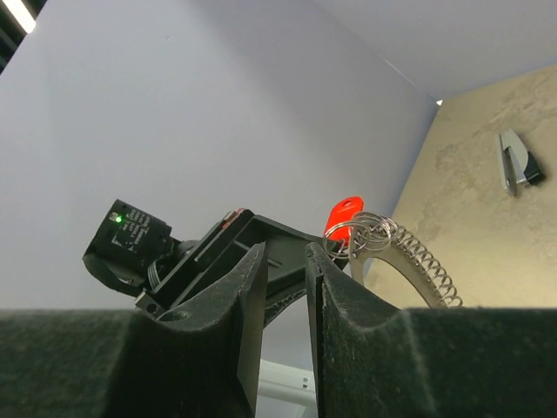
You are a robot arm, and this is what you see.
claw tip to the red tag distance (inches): 2.6
